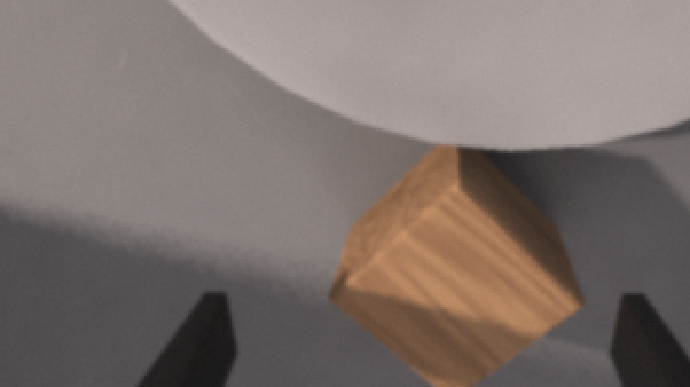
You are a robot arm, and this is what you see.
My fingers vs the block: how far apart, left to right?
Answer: 0.8 cm to the right.
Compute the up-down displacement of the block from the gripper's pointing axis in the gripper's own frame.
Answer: 0.7 cm up.
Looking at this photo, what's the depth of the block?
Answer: 14.7 cm.
